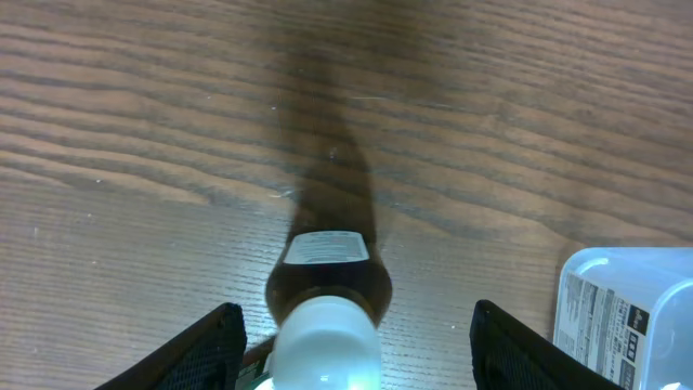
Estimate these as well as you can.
How far does the spot at pixel [422, 321] lie from the point of view of this shot? (Unit: cm)
=> 20.8 centimetres.
Can you tell how far the spot at pixel [78, 33] is from the camera? (Unit: cm)
=> 18.2 centimetres.
what's the real distance the spot at pixel [410, 238] to the spot at pixel [135, 355]
(Unit: cm)
=> 17.3 centimetres.
From the spot at pixel [269, 226], how far is the spot at pixel [396, 154]? (Unit: cm)
=> 8.2 centimetres.
If I drew a straight line from the spot at pixel [422, 321] to the spot at pixel [20, 160], how long would it be? (Unit: cm)
=> 24.1 centimetres.
